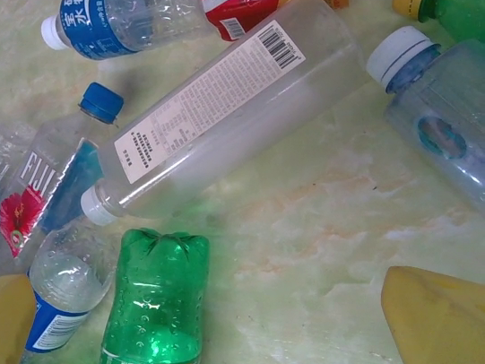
If each half of the frame held a separate inventory, which half's inventory, right or left, would contain the small blue-labelled bottle @ column 59, row 295?
Answer: left
If this photo were printed on thin paper and held up to a light, would the small blue-labelled bottle @ column 59, row 295 look to the left or right of the green bottle @ column 155, row 295 when seen from the front?
Answer: left
Which side edge of the image is the green bottle @ column 155, row 295 close to, right or left?
Answer: left
